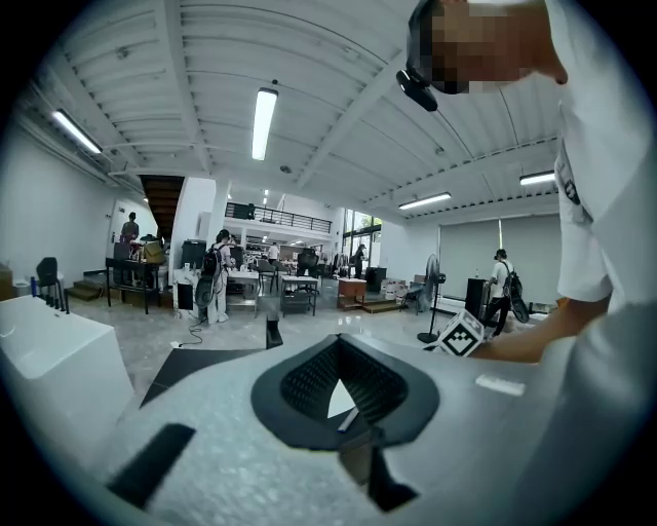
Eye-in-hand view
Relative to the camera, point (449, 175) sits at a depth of 6.7ft.
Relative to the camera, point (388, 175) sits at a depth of 8.7ft.
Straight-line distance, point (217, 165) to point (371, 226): 14.8ft.
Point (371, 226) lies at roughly 16.4ft from the camera.
